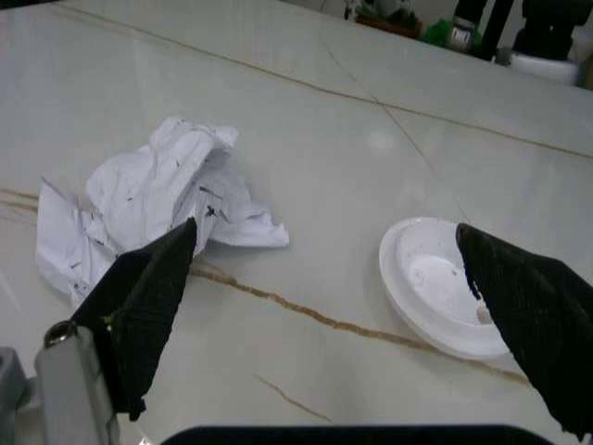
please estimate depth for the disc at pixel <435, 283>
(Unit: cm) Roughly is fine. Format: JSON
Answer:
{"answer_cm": 21}
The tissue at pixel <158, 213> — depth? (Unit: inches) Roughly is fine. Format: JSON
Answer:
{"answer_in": 7}
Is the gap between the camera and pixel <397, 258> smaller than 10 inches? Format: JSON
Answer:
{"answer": true}
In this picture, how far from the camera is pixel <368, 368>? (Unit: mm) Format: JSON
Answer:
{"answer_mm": 172}
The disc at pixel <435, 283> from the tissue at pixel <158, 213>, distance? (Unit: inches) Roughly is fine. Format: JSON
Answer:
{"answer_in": 7}
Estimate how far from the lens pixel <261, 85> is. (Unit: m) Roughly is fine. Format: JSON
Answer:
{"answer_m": 0.40}
